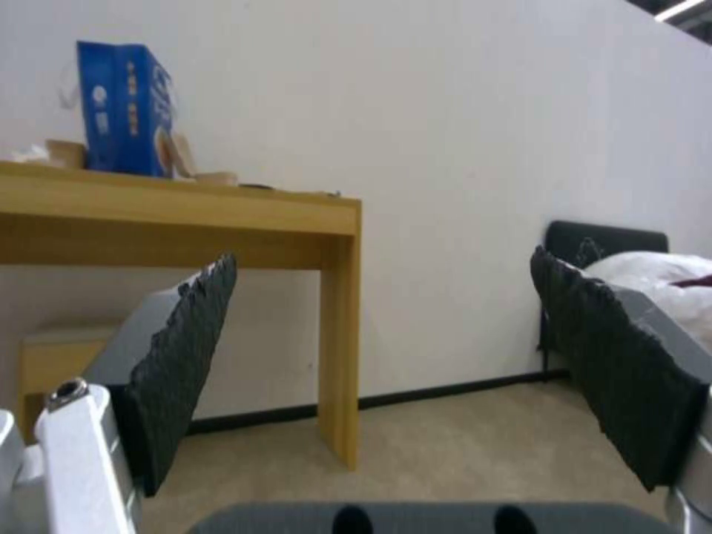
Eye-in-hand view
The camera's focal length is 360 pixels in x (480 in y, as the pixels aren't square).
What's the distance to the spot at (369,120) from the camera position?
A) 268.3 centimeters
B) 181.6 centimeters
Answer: B
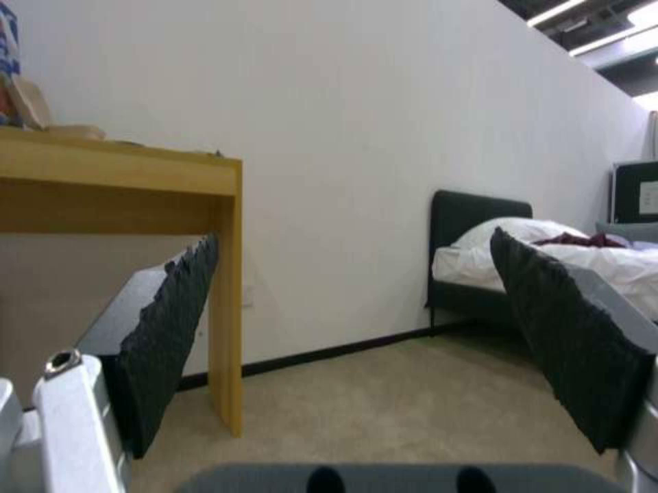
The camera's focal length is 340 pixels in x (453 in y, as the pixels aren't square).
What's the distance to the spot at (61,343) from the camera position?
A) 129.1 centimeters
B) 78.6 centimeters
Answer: A
